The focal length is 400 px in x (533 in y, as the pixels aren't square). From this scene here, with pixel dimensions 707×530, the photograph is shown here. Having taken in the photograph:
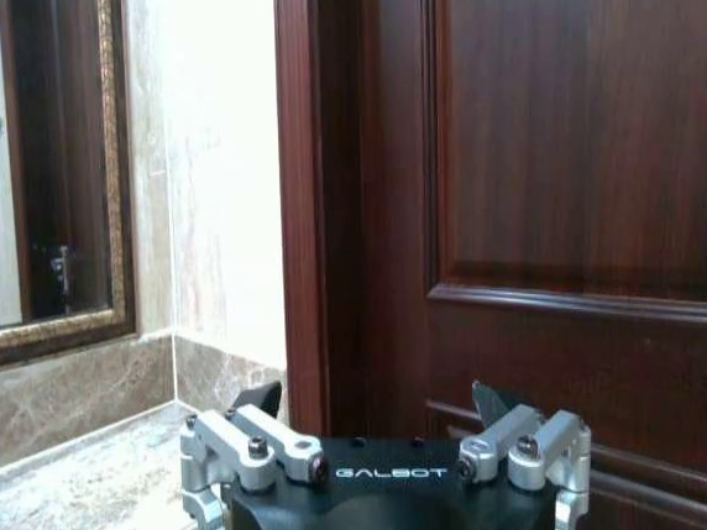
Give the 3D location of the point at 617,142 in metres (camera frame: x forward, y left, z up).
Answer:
(0.455, -0.303, 0.105)

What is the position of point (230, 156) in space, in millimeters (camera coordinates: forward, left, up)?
(747, 227, 152)

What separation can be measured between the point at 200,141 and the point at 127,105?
15.2 cm

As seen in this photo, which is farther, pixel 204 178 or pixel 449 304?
pixel 204 178

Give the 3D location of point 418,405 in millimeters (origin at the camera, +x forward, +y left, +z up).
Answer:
(638, -104, -167)

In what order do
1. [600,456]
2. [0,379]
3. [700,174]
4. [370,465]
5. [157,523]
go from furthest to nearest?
1. [0,379]
2. [157,523]
3. [600,456]
4. [700,174]
5. [370,465]

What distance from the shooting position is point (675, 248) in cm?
42.8

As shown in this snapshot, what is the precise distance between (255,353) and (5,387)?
398mm

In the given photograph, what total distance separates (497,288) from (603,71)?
0.232 metres

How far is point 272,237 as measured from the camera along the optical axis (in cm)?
68.3

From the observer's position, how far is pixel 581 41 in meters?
0.470

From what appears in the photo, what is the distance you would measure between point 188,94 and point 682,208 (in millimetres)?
829

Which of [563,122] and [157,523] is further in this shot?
[157,523]

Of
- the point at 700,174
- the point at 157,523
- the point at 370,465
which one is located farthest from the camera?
the point at 157,523

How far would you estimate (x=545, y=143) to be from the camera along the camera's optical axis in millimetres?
501

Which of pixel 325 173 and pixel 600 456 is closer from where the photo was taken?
pixel 600 456

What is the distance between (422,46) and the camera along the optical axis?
0.594 m

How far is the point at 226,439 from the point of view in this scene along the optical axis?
0.455ft

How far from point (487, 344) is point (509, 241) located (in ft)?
0.367

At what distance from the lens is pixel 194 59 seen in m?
0.809

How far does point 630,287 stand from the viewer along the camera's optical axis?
0.456 metres

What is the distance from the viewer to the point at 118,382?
0.793m

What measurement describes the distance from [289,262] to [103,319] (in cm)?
40.8
